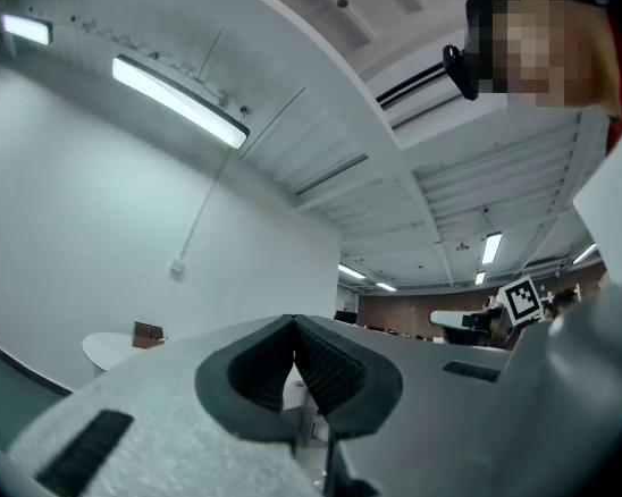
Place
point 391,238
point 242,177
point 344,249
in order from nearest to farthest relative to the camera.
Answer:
point 242,177 → point 391,238 → point 344,249

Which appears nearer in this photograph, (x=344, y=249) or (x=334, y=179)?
(x=334, y=179)

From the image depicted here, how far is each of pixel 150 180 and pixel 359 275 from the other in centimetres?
402.2

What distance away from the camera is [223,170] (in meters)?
1.477

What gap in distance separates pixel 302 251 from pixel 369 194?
1.080 metres

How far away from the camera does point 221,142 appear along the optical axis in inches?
56.72

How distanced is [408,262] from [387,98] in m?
3.434

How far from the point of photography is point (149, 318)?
899 millimetres

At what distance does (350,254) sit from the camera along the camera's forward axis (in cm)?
401.8

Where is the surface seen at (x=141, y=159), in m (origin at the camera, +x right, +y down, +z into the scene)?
(-1.407, -0.722, 0.905)

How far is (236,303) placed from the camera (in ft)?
4.691

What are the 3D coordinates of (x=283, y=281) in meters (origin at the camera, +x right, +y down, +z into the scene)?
(-0.299, 0.369, 1.843)

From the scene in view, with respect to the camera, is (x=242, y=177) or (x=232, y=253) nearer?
(x=232, y=253)

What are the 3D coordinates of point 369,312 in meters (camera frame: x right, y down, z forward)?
(2.129, 2.335, 6.014)

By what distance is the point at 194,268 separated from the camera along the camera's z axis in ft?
3.959

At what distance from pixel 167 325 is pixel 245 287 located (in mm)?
737

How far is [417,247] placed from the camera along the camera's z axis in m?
2.932

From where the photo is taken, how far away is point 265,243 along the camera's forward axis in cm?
174.5

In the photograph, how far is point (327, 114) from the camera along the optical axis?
112.3cm

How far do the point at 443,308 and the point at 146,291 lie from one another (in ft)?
21.967

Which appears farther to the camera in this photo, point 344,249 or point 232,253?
point 344,249

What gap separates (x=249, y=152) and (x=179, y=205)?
0.903 metres

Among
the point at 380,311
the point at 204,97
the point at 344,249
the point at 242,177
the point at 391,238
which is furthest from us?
the point at 380,311
